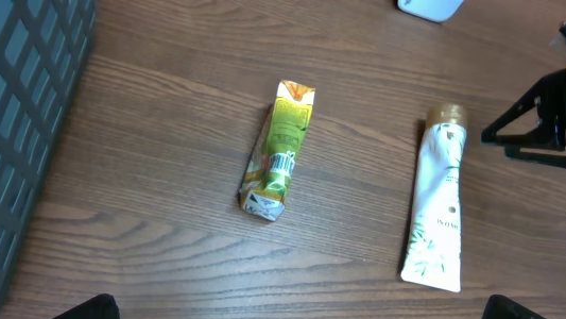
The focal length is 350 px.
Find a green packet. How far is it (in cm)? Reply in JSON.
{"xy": [266, 184], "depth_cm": 31.2}
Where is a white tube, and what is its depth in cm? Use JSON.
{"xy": [431, 269], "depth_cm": 37.0}
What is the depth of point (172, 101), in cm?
36.6
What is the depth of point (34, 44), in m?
0.219
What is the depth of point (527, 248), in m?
0.436
